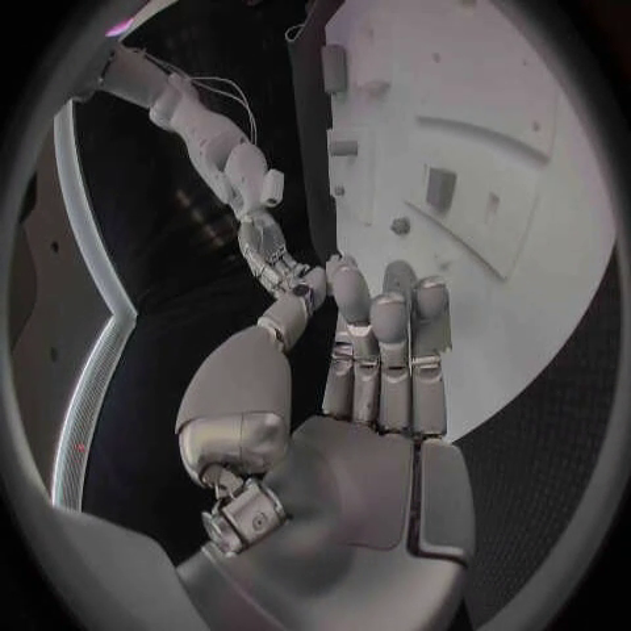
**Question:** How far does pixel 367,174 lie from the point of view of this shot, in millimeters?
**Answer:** 191

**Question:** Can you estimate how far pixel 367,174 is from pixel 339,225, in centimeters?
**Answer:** 18

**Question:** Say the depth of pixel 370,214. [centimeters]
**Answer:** 23

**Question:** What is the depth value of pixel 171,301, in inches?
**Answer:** 45

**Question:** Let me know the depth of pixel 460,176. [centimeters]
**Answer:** 8

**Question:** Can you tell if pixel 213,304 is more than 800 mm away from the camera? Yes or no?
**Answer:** Yes

